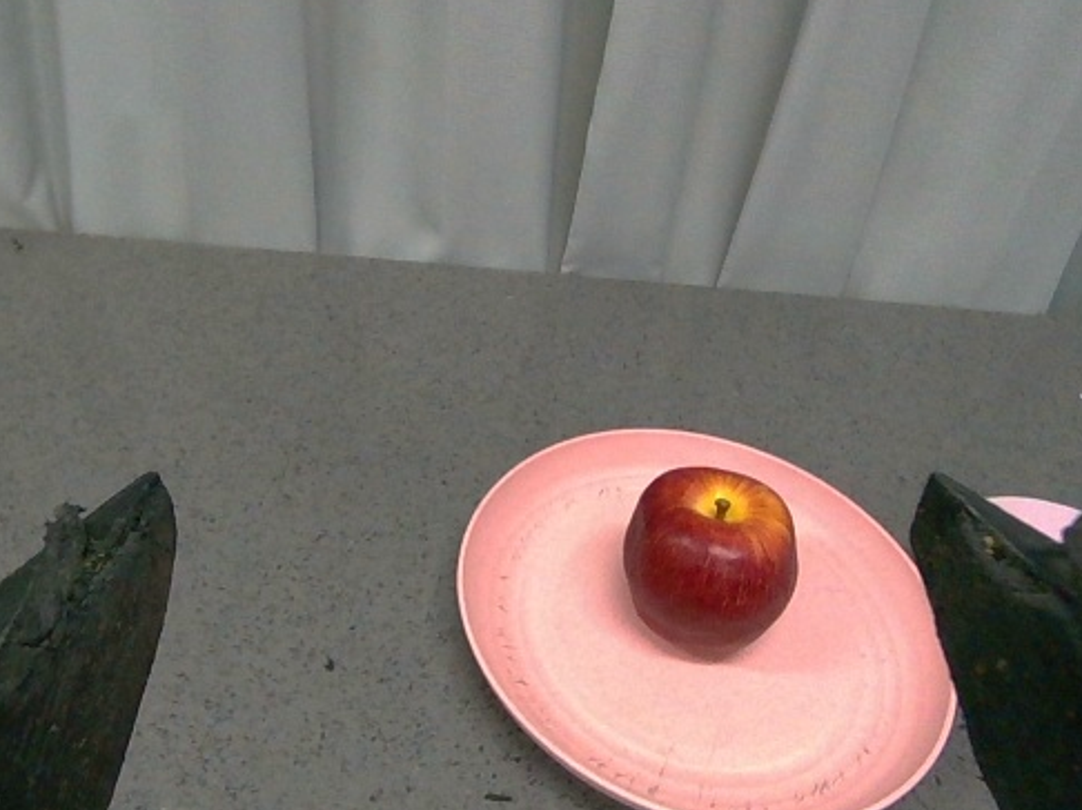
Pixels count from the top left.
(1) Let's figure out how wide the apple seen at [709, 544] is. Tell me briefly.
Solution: 0.073 m wide.
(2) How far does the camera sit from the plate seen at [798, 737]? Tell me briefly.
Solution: Its depth is about 0.382 m.
